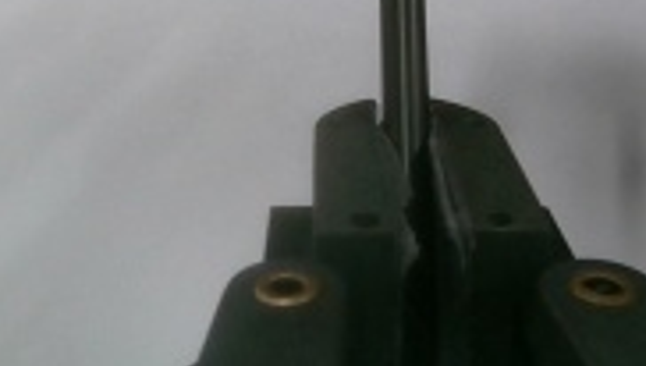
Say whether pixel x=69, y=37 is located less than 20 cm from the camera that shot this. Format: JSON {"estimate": false}
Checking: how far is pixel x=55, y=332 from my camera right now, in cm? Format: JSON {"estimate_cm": 22.9}
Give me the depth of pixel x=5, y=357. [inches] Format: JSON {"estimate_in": 8.6}
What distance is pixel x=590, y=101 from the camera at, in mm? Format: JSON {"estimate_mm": 373}
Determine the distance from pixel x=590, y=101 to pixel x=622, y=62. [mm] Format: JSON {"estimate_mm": 52}
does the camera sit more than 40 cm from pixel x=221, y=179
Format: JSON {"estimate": false}
